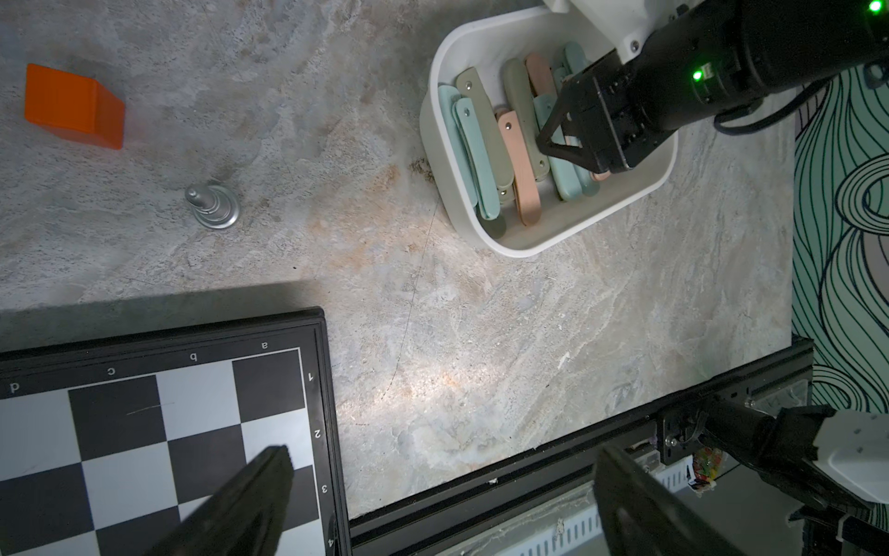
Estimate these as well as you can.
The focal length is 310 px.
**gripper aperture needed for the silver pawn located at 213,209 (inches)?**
1.2 inches.

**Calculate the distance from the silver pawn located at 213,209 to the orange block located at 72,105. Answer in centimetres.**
8.2 centimetres.

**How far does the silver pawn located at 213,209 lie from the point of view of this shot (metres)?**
0.195 metres.

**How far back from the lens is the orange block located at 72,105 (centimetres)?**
17.2 centimetres.

